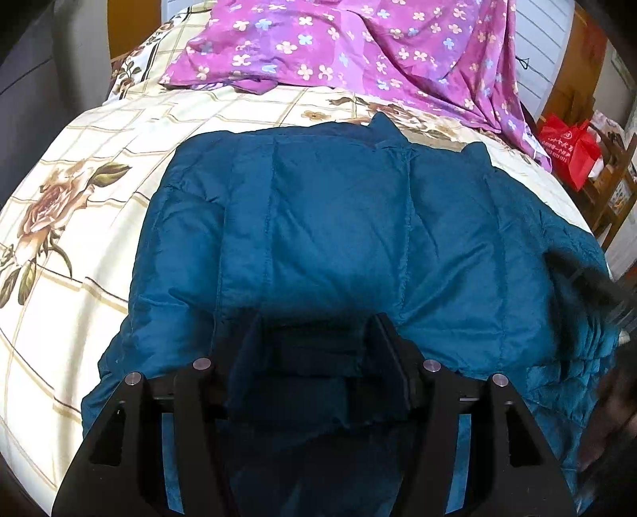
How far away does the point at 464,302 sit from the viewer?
11.0 cm

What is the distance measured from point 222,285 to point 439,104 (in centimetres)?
82.6

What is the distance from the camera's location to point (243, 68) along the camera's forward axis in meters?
0.395

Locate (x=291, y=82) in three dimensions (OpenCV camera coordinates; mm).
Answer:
(-51, -392, 433)

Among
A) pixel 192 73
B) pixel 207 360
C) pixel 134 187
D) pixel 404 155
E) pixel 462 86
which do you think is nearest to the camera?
pixel 207 360

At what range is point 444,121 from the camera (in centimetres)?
43.4

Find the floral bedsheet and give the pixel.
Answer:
(99, 167)

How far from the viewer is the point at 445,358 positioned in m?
0.105

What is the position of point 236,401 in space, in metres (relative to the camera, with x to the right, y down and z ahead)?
(-0.024, 0.043, 0.064)

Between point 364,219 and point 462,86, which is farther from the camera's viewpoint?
point 462,86

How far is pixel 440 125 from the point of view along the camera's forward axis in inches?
16.15

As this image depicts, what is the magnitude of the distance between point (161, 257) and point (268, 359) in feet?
0.259

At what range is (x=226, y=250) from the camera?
11.4 cm

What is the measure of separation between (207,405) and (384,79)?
2.669 feet

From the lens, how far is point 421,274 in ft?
0.377

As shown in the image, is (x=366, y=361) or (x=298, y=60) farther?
(x=298, y=60)

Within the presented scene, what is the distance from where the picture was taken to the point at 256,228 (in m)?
0.117

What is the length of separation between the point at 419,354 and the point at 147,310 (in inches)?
4.93
